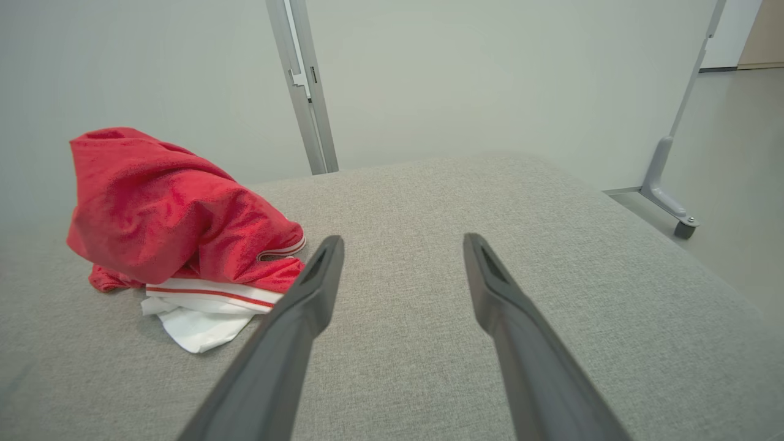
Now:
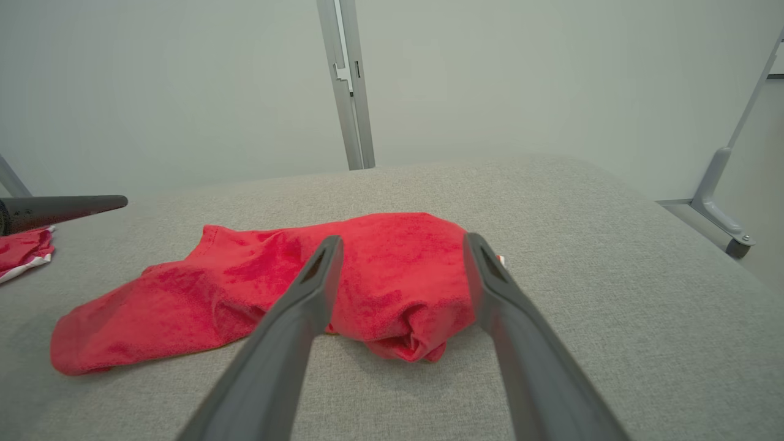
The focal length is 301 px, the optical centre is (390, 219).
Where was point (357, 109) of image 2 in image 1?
[316, 114]
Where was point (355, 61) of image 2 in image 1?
[311, 66]
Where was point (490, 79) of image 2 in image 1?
[446, 81]
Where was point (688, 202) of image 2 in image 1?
[637, 189]
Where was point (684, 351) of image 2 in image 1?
[621, 327]
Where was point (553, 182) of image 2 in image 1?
[504, 177]
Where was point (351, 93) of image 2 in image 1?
[309, 99]
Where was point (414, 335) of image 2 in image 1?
moved
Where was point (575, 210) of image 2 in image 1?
[524, 202]
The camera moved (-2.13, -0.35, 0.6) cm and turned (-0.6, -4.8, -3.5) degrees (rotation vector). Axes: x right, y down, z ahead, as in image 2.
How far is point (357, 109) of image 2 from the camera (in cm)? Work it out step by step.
In image 1: (316, 114)
Lens distortion: small
With the camera's turn undone = (316, 114) rotated by (0.6, 4.8, 3.5) degrees = (349, 109)
Parallax in x = 349 - 357 = -8 px, too small to triangulate
Depth by eye ~ 75.1 cm
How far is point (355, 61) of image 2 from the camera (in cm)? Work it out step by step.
In image 1: (311, 66)
Lens distortion: small
With the camera's turn undone = (311, 66) rotated by (0.6, 4.8, 3.5) degrees = (346, 61)
Parallax in x = 346 - 355 = -9 px, too small to triangulate
Depth by eye ~ 69.1 cm
